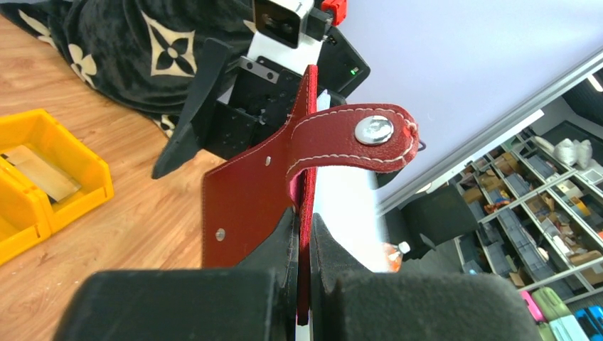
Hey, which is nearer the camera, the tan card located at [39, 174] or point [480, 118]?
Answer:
the tan card located at [39, 174]
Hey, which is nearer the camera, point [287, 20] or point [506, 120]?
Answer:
point [287, 20]
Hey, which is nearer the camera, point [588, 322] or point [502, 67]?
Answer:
point [502, 67]
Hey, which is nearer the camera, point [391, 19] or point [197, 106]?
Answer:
point [197, 106]
